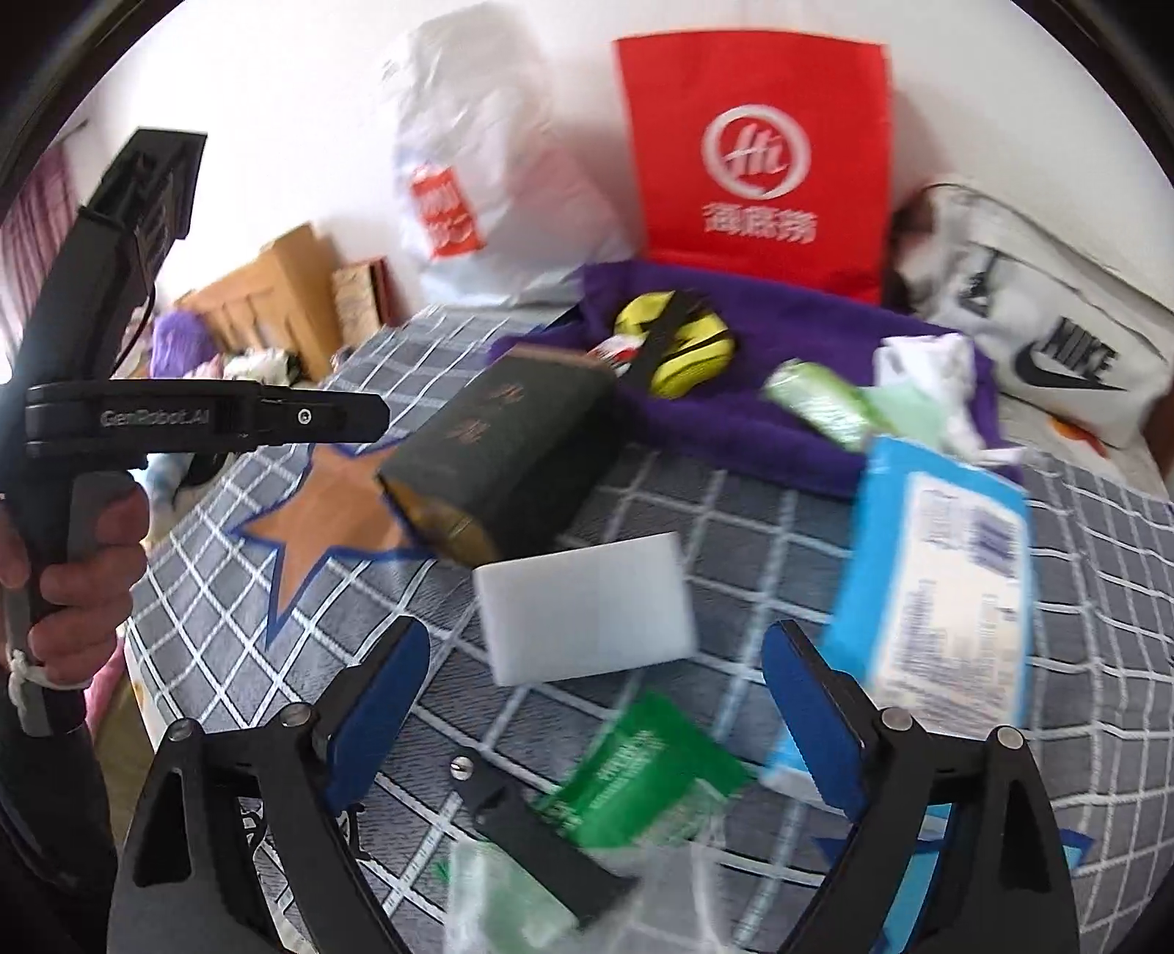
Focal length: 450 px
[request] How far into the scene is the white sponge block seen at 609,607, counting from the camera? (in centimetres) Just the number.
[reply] 17
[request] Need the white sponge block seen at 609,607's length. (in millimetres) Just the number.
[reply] 82
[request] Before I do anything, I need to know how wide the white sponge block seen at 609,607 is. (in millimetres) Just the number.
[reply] 49
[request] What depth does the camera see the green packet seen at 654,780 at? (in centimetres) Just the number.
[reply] 14
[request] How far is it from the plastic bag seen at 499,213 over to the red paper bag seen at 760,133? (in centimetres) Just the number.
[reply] 23
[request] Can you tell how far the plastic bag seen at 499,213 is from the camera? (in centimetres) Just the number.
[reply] 33
